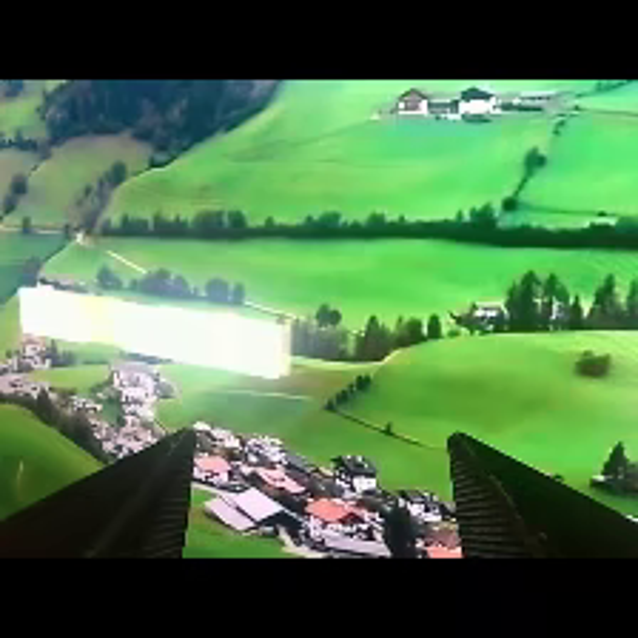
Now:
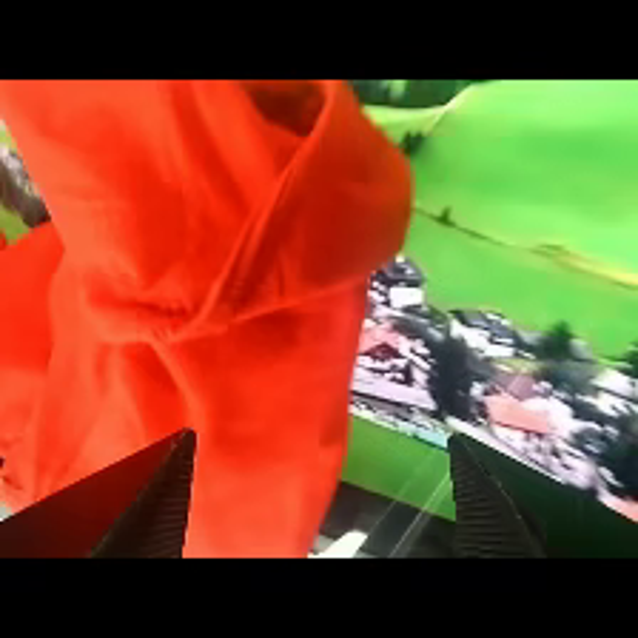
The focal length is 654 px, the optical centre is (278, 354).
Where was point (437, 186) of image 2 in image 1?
[380, 409]
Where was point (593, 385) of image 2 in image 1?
hidden
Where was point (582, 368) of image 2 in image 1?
hidden
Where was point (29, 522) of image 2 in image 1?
on the gripper
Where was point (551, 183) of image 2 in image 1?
[453, 409]
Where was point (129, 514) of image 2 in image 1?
on the gripper
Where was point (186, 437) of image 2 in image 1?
on the gripper
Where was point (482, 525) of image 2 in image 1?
on the gripper
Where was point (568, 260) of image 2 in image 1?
hidden
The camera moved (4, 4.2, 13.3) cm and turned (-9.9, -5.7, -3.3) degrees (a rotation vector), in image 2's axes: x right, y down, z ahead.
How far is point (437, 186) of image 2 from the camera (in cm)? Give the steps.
Same point in image 1: (380, 409)
Lens distortion: small
With the camera's turn undone = (380, 409) rotated by (9.9, 5.7, 3.3) degrees = (448, 303)
Shift in y = 303 - 186 = 117 px
Pixels from centre = 303 - 354 = -51 px
Depth = (focal length * move down - pixels from centre * move ahead) / shift = (654 * 4.2 - (-51) * 13.3) / 117 = (2746.8 - (-678.3)) / 117 = 3425.1 / 117 = 29.3 cm
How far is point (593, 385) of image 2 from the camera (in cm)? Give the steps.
Same point in image 1: hidden, so can't triangulate
Depth: about 28.4 cm
